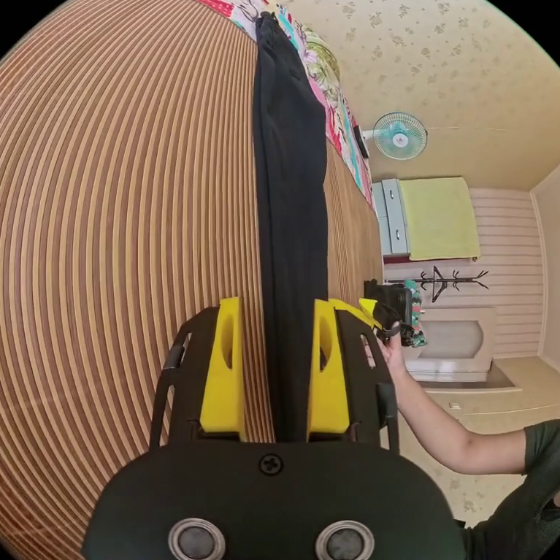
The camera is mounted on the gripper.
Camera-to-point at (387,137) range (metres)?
1.20 metres
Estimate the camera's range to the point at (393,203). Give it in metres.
2.20 metres
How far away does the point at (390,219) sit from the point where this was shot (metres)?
2.23 metres
